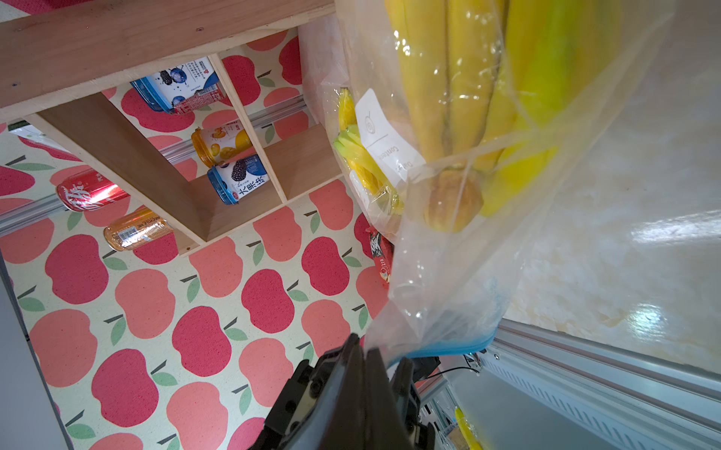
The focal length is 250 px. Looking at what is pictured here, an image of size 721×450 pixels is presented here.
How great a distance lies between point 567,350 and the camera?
11.64 inches

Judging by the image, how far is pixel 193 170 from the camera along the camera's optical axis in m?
0.845

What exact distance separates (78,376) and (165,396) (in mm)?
220

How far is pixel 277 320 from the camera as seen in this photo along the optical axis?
31.41 inches

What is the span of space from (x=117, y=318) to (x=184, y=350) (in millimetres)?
202

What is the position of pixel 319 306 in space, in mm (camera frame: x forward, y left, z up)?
(830, 142, -274)

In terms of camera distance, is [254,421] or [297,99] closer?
[254,421]

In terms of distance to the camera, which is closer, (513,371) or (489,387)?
(513,371)

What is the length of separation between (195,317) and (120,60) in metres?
0.663

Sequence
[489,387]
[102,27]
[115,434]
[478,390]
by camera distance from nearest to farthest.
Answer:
[102,27] < [489,387] < [478,390] < [115,434]

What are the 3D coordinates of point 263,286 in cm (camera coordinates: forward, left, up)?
(80.8, 31.8, -20.7)

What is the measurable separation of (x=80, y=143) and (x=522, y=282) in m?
0.618

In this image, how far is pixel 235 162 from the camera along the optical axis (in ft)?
1.934

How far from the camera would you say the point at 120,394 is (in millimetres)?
683

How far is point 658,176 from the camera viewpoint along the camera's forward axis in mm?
160

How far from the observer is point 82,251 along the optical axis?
736 millimetres

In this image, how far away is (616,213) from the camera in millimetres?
190
